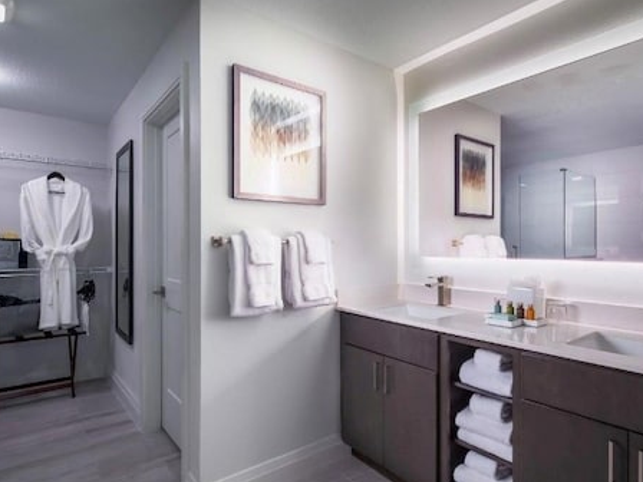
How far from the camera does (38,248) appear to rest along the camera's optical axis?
123 inches

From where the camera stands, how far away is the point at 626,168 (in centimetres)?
163

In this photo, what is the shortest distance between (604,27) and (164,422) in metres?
3.31

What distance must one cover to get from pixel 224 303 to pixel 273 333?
12.5 inches

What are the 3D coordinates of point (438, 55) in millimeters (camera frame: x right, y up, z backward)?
(724, 1141, -2393)

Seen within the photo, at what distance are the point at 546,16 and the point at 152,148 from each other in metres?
2.44

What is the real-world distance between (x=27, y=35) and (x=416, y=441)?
295 cm

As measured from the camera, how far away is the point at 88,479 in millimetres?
2155

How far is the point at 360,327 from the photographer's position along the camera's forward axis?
2146 mm

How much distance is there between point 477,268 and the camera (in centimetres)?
220

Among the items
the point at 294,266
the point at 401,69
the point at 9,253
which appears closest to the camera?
the point at 294,266

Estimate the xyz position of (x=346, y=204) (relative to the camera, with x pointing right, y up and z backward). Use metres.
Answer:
(0.16, 0.22, -2.36)

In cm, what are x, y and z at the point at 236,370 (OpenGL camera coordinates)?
(-41, -63, -193)

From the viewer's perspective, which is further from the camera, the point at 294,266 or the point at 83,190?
the point at 83,190

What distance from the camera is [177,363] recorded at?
8.17ft

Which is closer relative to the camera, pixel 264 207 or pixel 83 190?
pixel 264 207

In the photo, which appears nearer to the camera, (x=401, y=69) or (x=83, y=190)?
(x=401, y=69)

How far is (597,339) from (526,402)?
0.47 meters

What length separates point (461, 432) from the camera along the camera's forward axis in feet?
5.57

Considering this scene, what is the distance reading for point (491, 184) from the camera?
7.04 feet

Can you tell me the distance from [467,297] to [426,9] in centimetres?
153

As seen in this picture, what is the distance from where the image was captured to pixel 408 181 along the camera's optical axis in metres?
2.60

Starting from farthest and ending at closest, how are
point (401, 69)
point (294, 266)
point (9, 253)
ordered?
point (9, 253) > point (401, 69) > point (294, 266)
